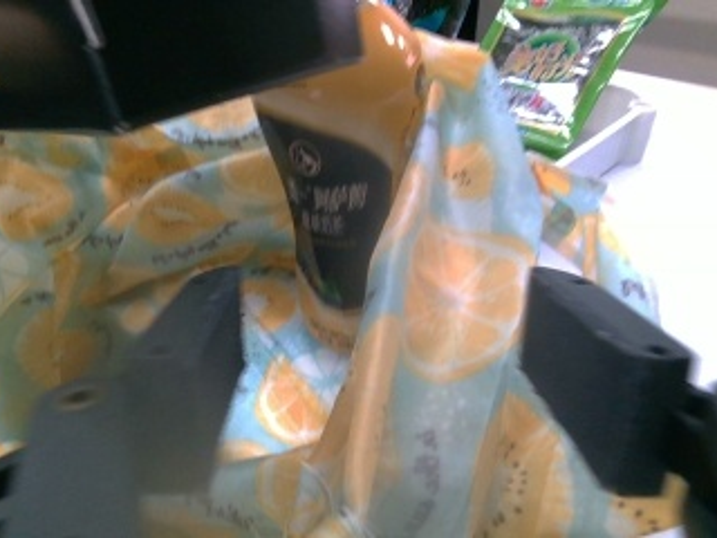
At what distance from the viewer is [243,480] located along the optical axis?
5.22 inches

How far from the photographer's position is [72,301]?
0.706 ft

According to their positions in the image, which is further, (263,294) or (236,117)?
(263,294)

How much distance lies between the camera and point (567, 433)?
0.083 meters

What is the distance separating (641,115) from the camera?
30.0cm

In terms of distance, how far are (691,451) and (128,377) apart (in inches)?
3.05

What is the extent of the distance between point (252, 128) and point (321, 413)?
13.0 cm

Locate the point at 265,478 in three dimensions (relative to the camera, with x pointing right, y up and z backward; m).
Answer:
(-0.025, -0.056, -0.130)

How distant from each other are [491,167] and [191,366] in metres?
0.104

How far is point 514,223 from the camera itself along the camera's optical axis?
0.133 meters

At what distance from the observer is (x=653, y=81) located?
0.467 metres

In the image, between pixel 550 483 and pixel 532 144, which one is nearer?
pixel 550 483

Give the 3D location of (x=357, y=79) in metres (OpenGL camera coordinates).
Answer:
(0.000, 0.056, -0.144)

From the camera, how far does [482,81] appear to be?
0.149 m

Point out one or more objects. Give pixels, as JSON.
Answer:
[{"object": "bag", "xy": [460, 312]}]

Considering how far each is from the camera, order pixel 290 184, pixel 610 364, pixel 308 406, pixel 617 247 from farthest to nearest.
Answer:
1. pixel 308 406
2. pixel 290 184
3. pixel 617 247
4. pixel 610 364

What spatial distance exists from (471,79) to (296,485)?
12.6 centimetres

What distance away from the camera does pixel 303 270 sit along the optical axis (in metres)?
0.207
